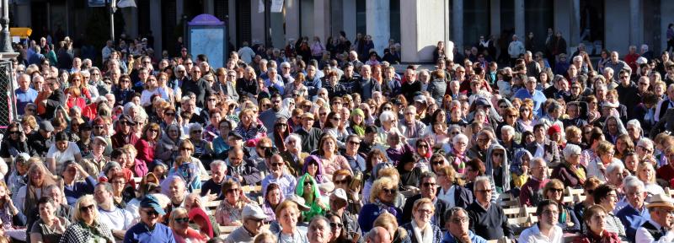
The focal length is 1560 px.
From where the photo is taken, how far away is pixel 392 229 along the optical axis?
492 inches

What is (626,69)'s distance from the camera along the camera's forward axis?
25.8 metres

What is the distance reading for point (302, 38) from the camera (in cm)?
4047

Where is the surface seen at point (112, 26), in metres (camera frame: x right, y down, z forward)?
(-5.73, -2.42, 39.69)

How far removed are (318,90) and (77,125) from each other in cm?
548

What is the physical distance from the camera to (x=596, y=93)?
23.6m

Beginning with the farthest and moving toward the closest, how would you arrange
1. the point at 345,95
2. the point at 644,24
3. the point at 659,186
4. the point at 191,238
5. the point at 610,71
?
the point at 644,24 > the point at 610,71 > the point at 345,95 > the point at 659,186 > the point at 191,238

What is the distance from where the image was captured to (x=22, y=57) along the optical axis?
122ft

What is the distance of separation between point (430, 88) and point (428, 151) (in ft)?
25.0

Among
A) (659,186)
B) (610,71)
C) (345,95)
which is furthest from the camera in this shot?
(610,71)

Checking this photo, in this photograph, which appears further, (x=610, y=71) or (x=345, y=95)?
(x=610, y=71)

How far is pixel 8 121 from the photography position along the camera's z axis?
71.1 feet

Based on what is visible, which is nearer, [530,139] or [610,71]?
[530,139]

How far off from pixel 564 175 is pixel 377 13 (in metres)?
18.4

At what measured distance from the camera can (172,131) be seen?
18719 millimetres

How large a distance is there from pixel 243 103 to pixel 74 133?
12.1 ft

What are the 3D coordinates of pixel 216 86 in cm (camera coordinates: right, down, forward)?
(-191, -56, 2477)

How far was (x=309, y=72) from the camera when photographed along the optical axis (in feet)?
86.5

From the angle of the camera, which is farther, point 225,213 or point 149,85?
point 149,85

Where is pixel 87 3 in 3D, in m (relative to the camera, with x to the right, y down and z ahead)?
(-9.45, -4.45, 58.91)

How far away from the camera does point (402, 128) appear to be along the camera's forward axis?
811 inches

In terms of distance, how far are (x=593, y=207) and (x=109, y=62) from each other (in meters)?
14.7

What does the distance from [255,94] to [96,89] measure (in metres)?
2.76
